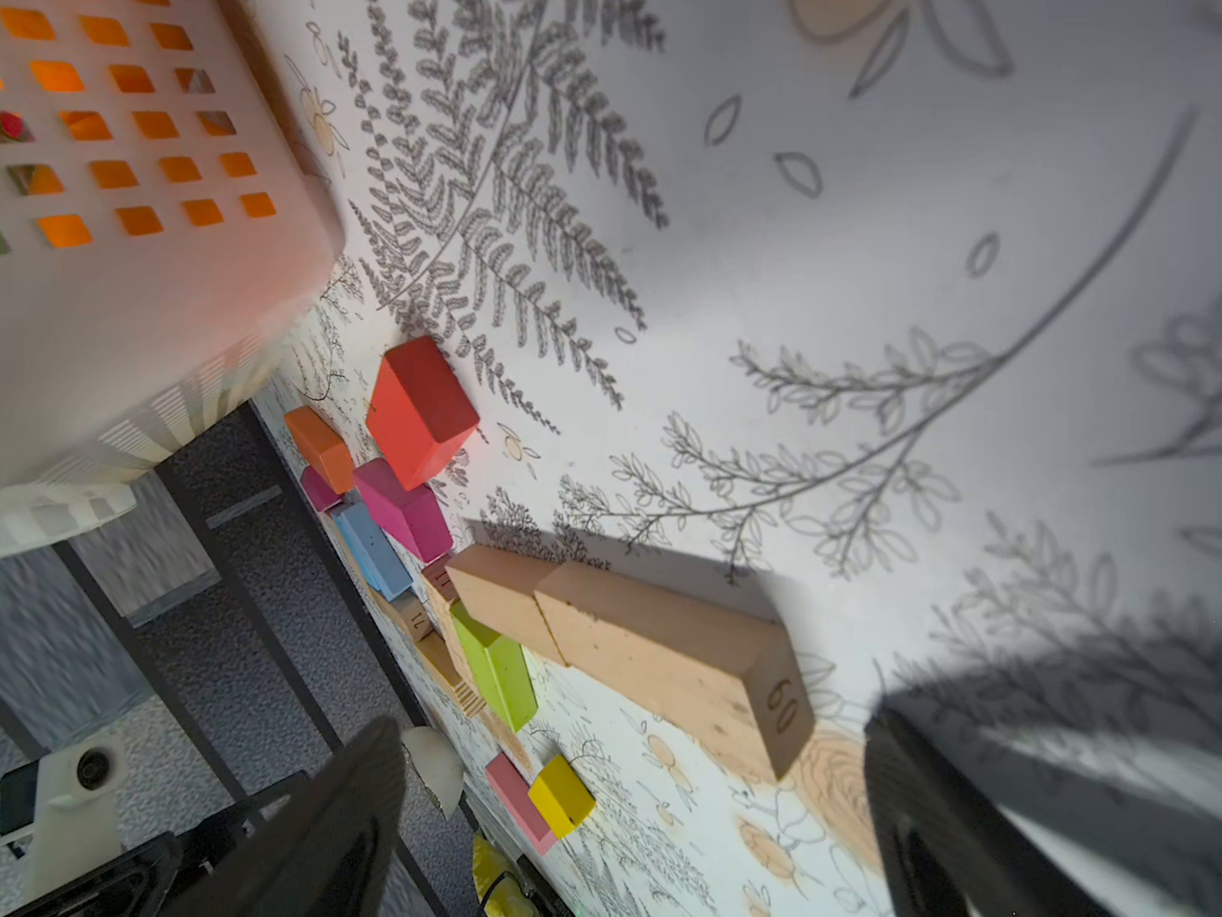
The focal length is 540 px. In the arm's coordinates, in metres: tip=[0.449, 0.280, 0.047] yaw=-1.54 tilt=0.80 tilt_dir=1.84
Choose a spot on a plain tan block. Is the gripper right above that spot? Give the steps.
Plain tan block: at (694, 658)
Spot straight below the gripper: (705, 666)
Offset right in the image ≈ -0.003 m
Offset up in the image ≈ 0.000 m
Image right, in the arm's axes = (cos(yaw), sin(yaw)) = (cos(-1.54), sin(-1.54)) = (0.031, -1.000)
Image up, in the arm's axes = (-sin(yaw), cos(yaw)) = (1.000, 0.031)
Move = offset right × image right + offset up × image up = -0.003 × (0.031, -1.000) + 0.000 × (1.000, 0.031) = (0.000, 0.003) m
New position = tip + move = (0.449, 0.280) + (0.000, 0.003) = (0.449, 0.283) m
Distance to move = √(0.000² + 0.003²) = 0.003 m
Lined up (within 0.02 m)? 0.003 < 0.02, so yes
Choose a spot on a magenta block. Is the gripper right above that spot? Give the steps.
Magenta block: at (510, 786)
Spot straight below the gripper: (705, 666)
Offset right in the image ≈ -0.143 m
Offset up in the image ≈ -0.305 m
Image right, in the arm's axes = (cos(yaw), sin(yaw)) = (cos(-1.54), sin(-1.54)) = (0.031, -1.000)
Image up, in the arm's axes = (-sin(yaw), cos(yaw)) = (1.000, 0.031)
Move = offset right × image right + offset up × image up = -0.143 × (0.031, -1.000) + (-0.305) × (1.000, 0.031) = (-0.309, 0.134) m
New position = tip + move = (0.449, 0.280) + (-0.309, 0.134) = (0.140, 0.414) m
Distance to move = √((-0.309)² + 0.134²) = 0.337 m
Lined up (within 0.02 m)? 0.337 ≥ 0.02, so no
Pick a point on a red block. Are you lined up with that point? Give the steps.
Red block: at (424, 418)
Spot straight below the gripper: (705, 666)
Offset right in the image ≈ -0.102 m
Offset up in the image ≈ 0.007 m
Image right, in the arm's axes = (cos(yaw), sin(yaw)) = (cos(-1.54), sin(-1.54)) = (0.031, -1.000)
Image up, in the arm's axes = (-sin(yaw), cos(yaw)) = (1.000, 0.031)
Move = offset right × image right + offset up × image up = -0.102 × (0.031, -1.000) + 0.007 × (1.000, 0.031) = (0.004, 0.102) m
New position = tip + move = (0.449, 0.280) + (0.004, 0.102) = (0.453, 0.382) m
Distance to move = √(0.004² + 0.102²) = 0.102 m
Lined up (within 0.02 m)? 0.102 ≥ 0.02, so no
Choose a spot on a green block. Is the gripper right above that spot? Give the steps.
Green block: at (494, 655)
Spot straight below the gripper: (705, 666)
Offset right in the image ≈ -0.103 m
Offset up in the image ≈ -0.111 m, after correcting for the viewing angle (in raw pixels, the point is above the landing spot)
Image right, in the arm's axes = (cos(yaw), sin(yaw)) = (cos(-1.54), sin(-1.54)) = (0.031, -1.000)
Image up, in the arm's axes = (-sin(yaw), cos(yaw)) = (1.000, 0.031)
Move = offset right × image right + offset up × image up = -0.103 × (0.031, -1.000) + (-0.111) × (1.000, 0.031) = (-0.114, 0.100) m
New position = tip + move = (0.449, 0.280) + (-0.114, 0.100) = (0.335, 0.380) m
Distance to move = √((-0.114)² + 0.100²) = 0.152 m
Lined up (within 0.02 m)? 0.152 ≥ 0.02, so no
